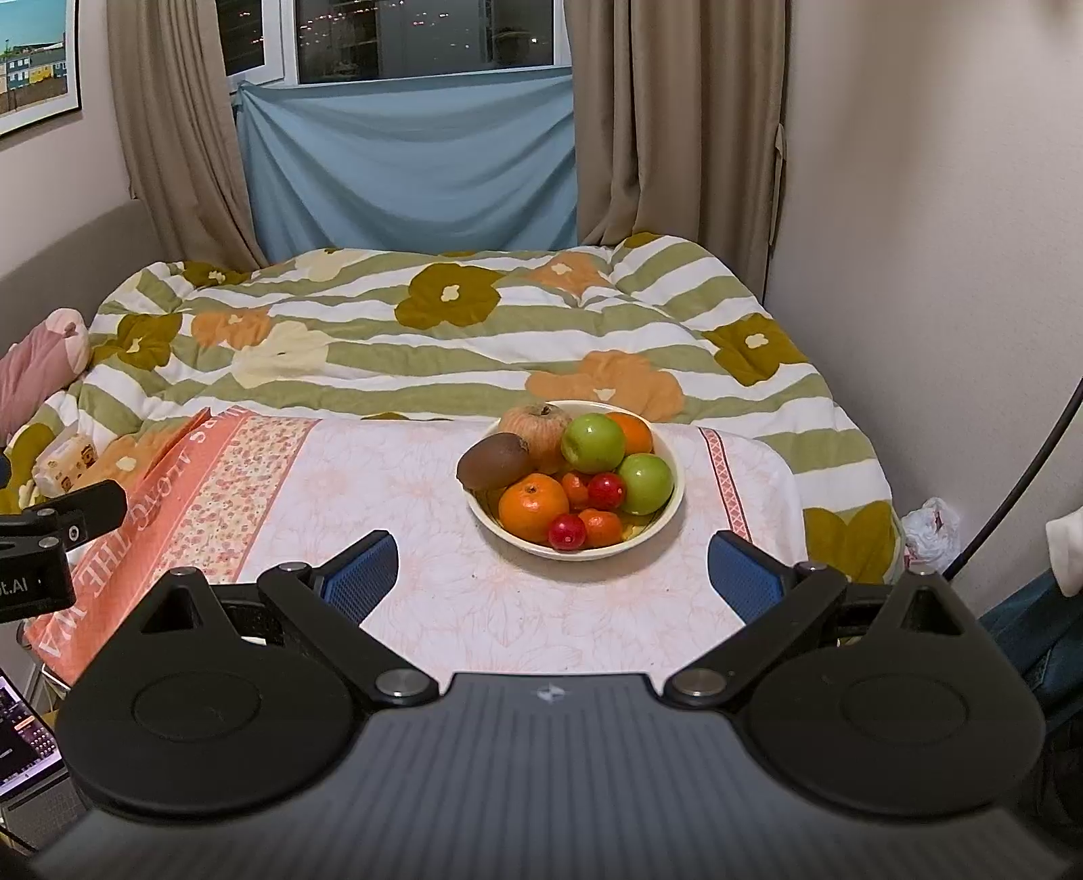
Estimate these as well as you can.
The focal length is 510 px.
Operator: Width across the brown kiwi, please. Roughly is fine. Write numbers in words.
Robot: four centimetres
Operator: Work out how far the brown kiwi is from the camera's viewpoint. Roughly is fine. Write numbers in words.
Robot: forty-one centimetres
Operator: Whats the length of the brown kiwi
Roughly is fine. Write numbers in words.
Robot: six centimetres
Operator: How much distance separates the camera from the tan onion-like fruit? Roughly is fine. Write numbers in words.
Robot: forty-four centimetres
